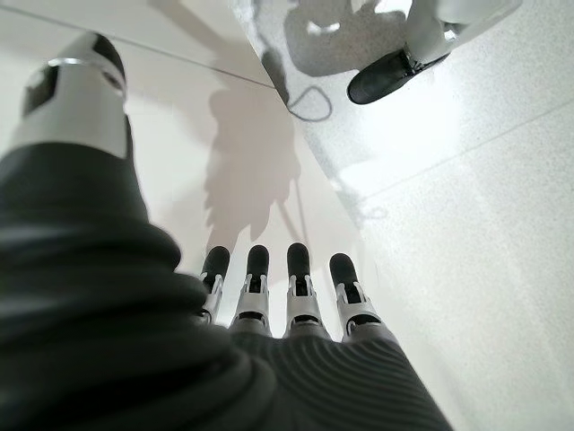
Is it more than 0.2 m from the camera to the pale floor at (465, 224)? Yes
